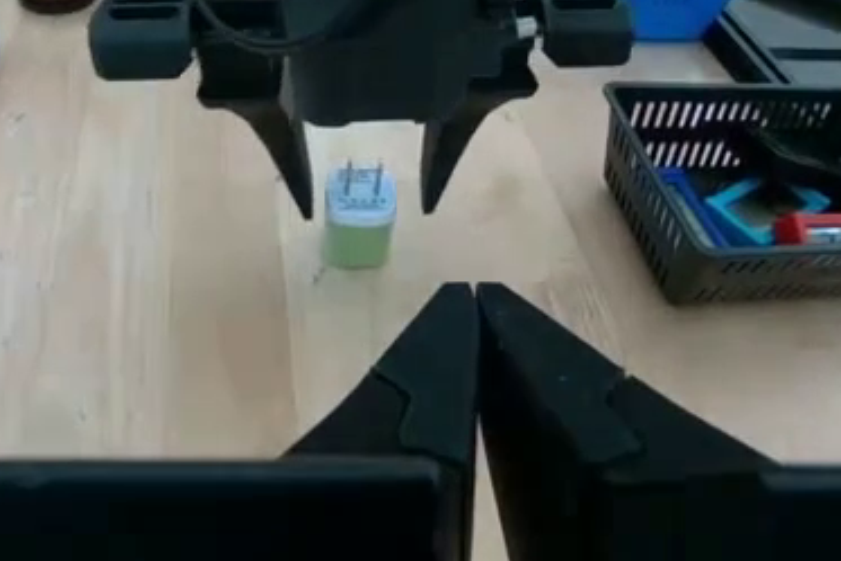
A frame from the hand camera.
1. how wide would u say the plug seen at (359, 219) is
Answer in a sentence.
The width of the plug seen at (359, 219) is 29 mm.
2. How long is it, the plug seen at (359, 219)? Answer in a sentence.
The true length of the plug seen at (359, 219), not its pixel size, is 45 mm.
3. what is distance of the plug seen at (359, 219) to the camera
Answer in a sentence.
Measured from the camera, the plug seen at (359, 219) is 303 mm away.
